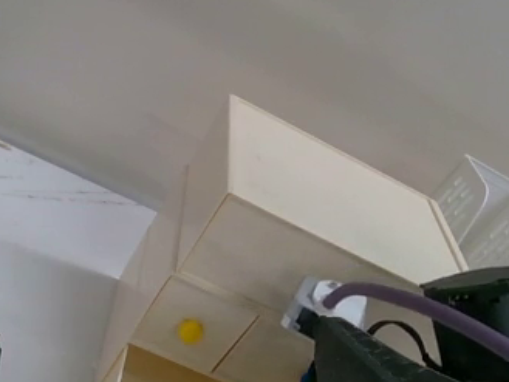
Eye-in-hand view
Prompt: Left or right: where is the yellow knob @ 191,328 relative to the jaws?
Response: For the yellow knob @ 191,328, it's right.

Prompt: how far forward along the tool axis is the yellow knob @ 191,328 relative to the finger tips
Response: Still 0.173 m.

